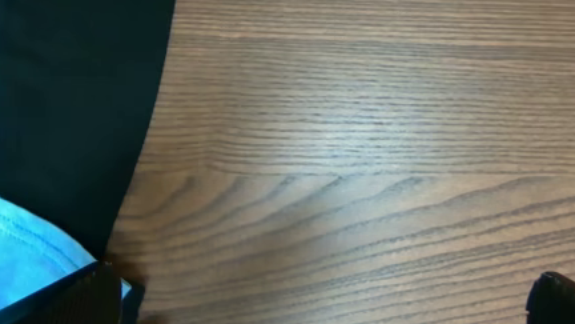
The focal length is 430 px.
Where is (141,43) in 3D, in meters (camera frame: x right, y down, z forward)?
(-0.090, -0.074, 0.273)

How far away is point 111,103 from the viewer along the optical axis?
26.9cm

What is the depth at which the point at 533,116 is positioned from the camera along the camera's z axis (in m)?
0.288

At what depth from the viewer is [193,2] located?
281 mm

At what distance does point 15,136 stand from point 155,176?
7.7cm

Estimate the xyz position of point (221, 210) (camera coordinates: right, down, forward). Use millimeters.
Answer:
(-40, 30, 278)

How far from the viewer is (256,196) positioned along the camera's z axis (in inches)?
10.97

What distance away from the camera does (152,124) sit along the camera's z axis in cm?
27.7

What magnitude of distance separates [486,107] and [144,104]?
226 mm

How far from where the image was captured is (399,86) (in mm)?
285

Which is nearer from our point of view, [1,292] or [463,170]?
[1,292]

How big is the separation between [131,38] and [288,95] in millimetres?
103

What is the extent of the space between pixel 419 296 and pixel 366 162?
0.094m

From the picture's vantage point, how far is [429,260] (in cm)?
28.2

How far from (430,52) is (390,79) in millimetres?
35

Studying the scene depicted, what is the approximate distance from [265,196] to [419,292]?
0.390 ft

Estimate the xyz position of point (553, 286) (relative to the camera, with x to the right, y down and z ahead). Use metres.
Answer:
(0.054, 0.025, 0.084)

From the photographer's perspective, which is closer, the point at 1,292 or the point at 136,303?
the point at 1,292

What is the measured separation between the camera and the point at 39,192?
25.8 centimetres

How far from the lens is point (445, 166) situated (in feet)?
0.933
